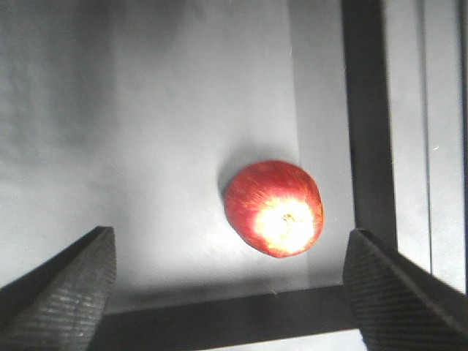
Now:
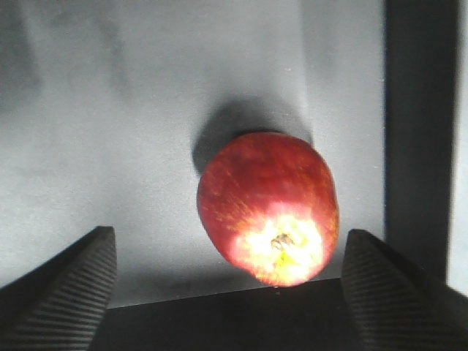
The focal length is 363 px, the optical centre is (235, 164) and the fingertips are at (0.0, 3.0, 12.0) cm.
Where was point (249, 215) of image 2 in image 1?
[266, 199]
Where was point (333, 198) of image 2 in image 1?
[318, 195]
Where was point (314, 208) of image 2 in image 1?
[307, 197]
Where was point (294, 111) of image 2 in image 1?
[289, 152]
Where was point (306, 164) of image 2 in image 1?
[301, 174]
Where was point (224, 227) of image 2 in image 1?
[248, 210]
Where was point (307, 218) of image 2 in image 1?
[303, 202]
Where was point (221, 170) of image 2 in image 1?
[245, 178]
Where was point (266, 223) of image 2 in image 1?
[277, 204]
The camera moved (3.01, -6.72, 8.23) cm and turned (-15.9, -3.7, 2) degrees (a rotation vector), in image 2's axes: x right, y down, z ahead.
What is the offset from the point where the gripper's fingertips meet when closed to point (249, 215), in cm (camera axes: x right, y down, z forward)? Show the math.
Match in image 1: (266, 199)
Lens distortion: small
With the camera's turn undone = (266, 199) rotated by (15.9, 3.7, -2) degrees = (290, 96)
Parallax in y = 96 - 215 = -119 px
Pixels from centre = 96 - 164 = -68 px
Depth = (focal length × move down - pixels from centre × move ahead) / parallax = (363 × (-6.72) - (-68) × 8.23) / (-119) = (-2439.36 - (-559.64)) / (-119) = -1879.72 / (-119) = 15.8 cm
Right of the camera = (x - centre x) × depth / focal length = (249 - 235) × 15.8 / 363 = 0.6 cm
Down from the camera = (y - centre y) × depth / focal length = (215 - 164) × 15.8 / 363 = 2.2 cm
Offset = (right, down, depth) - fingertips = (0.6, 2.2, 15.8) - (0.0, 3.0, 12.0) = (0.6, -0.8, 3.8) cm
Would the fingertips close on that exact spot? no
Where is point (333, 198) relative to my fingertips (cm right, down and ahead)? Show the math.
Match in image 1: (318, 195)
Lens distortion: small
With the camera's turn undone = (318, 195) rotated by (15.9, 3.7, -2) degrees = (344, 89)
Parallax in y = 89 - 198 = -109 px
Pixels from centre = 89 - 164 = -75 px
Depth = (focal length × move down - pixels from centre × move ahead) / parallax = (363 × (-6.72) - (-75) × 8.23) / (-109) = (-2439.36 - (-617.25)) / (-109) = -1822.11 / (-109) = 16.7 cm
Right of the camera = (x - centre x) × depth / focal length = (333 - 235) × 16.7 / 363 = 4.5 cm
Down from the camera = (y - centre y) × depth / focal length = (198 - 164) × 16.7 / 363 = 1.6 cm
Offset = (right, down, depth) - fingertips = (4.5, 1.6, 16.7) - (0.0, 3.0, 12.0) = (4.5, -1.4, 4.7) cm
Would the fingertips close on that exact spot? no
